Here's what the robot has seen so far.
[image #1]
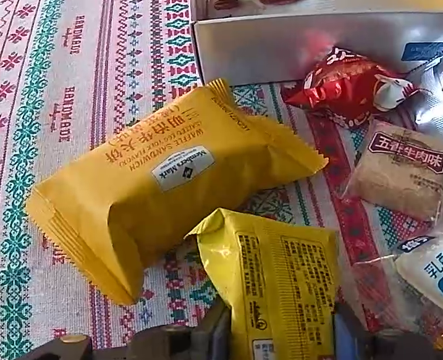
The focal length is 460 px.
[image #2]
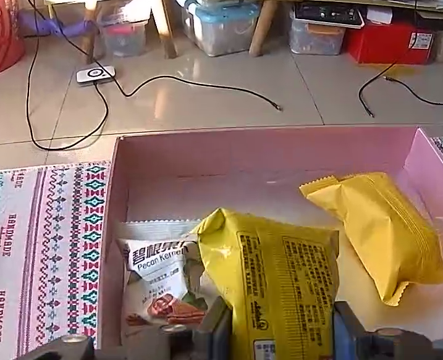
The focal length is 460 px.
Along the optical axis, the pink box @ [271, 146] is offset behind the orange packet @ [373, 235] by eight centimetres.
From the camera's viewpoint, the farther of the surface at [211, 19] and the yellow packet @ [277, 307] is the surface at [211, 19].
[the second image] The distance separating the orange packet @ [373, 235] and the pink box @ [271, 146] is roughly twelve centimetres.
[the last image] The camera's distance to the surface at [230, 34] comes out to one hundred eighteen centimetres.
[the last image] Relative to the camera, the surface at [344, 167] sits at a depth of thirty-eight centimetres.
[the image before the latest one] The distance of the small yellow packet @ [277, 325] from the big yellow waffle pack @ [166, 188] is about seven centimetres.
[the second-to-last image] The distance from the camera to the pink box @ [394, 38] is twenty-two centimetres.
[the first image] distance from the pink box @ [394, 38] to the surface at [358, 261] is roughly twelve centimetres
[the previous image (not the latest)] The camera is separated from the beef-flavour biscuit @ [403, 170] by nineteen centimetres.
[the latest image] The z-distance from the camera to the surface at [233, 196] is thirty-six centimetres.
